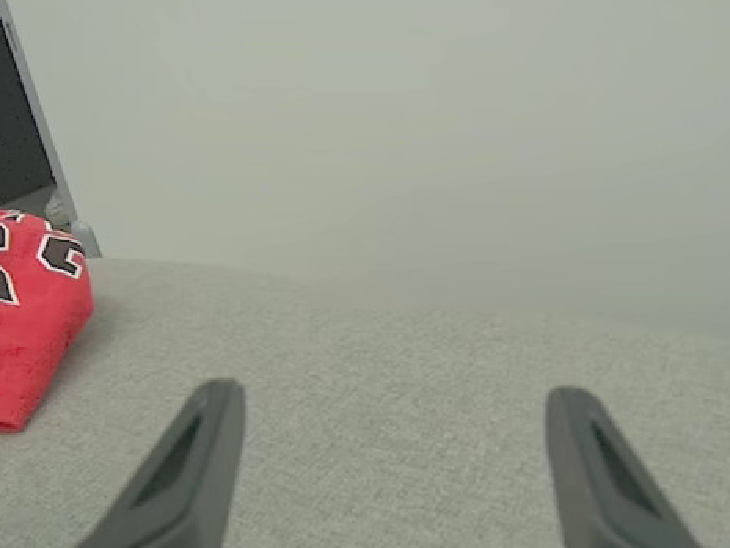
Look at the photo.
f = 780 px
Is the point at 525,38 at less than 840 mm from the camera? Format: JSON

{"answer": true}

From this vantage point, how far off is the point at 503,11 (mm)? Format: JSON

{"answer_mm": 642}

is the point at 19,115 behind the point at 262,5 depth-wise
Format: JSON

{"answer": true}

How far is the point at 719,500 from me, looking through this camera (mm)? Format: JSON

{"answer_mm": 240}

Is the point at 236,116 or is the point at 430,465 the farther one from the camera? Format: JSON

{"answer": "point at 236,116"}

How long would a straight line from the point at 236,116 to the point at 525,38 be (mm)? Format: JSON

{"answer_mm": 350}

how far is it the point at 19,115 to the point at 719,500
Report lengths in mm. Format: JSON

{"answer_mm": 2221}

